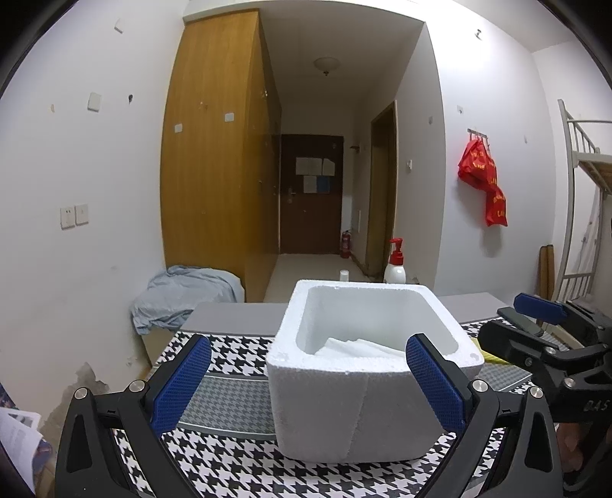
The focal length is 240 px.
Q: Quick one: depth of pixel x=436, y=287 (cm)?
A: 143.8 centimeters
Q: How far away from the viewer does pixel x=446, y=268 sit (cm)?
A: 140.0 centimeters
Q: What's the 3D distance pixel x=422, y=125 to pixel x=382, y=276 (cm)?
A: 185.0 centimeters
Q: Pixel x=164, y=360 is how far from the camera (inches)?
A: 13.7 inches
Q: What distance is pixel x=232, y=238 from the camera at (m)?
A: 1.408 meters
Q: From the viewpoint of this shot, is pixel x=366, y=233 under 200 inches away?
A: yes
